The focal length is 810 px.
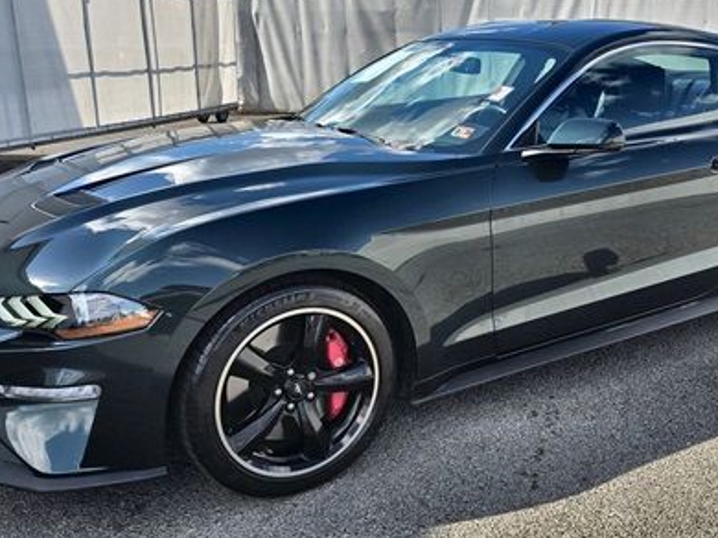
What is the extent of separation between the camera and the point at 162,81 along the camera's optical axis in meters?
10.4

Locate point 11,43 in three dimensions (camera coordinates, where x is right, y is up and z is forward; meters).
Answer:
(-3.41, 2.23, 8.21)

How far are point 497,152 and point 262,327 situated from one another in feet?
3.44

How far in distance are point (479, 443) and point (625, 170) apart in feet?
3.87

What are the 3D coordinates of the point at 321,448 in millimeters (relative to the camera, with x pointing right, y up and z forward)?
(-121, -588, 2676)

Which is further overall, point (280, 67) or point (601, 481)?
point (280, 67)

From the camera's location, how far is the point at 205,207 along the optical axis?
8.27ft

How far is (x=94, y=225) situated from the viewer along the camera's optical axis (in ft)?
8.16

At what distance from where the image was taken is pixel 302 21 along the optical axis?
12090mm

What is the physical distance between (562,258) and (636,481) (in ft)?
2.72

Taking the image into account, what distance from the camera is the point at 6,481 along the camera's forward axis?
2.36 meters

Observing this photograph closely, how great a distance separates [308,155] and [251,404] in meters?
0.91

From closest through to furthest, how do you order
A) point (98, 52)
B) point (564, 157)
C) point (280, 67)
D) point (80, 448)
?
point (80, 448)
point (564, 157)
point (98, 52)
point (280, 67)

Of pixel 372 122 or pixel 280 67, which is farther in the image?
pixel 280 67

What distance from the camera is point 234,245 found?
2.41 metres

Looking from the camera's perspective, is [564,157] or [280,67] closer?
[564,157]

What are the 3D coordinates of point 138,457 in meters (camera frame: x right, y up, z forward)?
(-0.64, -0.55, 2.42)

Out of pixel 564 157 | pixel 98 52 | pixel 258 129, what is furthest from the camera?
pixel 98 52

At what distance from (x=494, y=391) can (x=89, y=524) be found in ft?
5.23

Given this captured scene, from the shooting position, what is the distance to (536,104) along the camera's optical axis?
116 inches

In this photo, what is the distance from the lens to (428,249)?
8.83 ft

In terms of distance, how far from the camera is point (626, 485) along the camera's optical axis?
8.63 ft

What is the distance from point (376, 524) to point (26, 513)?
110 cm
